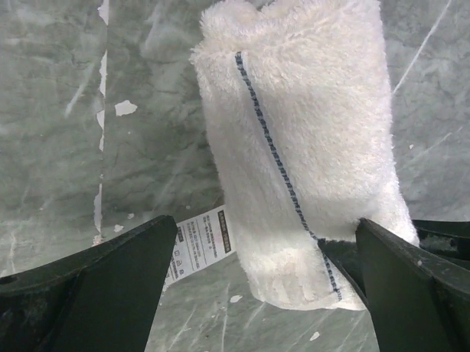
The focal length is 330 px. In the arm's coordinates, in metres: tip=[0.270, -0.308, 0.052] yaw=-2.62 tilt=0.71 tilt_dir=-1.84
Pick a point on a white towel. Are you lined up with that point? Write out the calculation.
White towel: at (288, 61)
Spot straight below the gripper: (255, 216)
Gap right in the picture: about 0.003 m
Gap up in the picture: about 0.070 m
Picture right, in the arm's axes = (cos(yaw), sin(yaw)) = (cos(-2.62), sin(-2.62)) = (-0.867, -0.498)
Picture up, in the arm's axes = (-sin(yaw), cos(yaw)) = (0.498, -0.867)
Move = gap right * picture right + gap up * picture up = 0.003 * (-0.867, -0.498) + 0.070 * (0.498, -0.867) = (0.032, -0.062) m
New position = tip + move = (0.270, -0.308) + (0.032, -0.062) = (0.302, -0.370) m
Length of the move = sqrt(0.032^2 + (-0.062)^2) = 0.070 m
Lined up (within 0.02 m)? 0.070 >= 0.02, so no
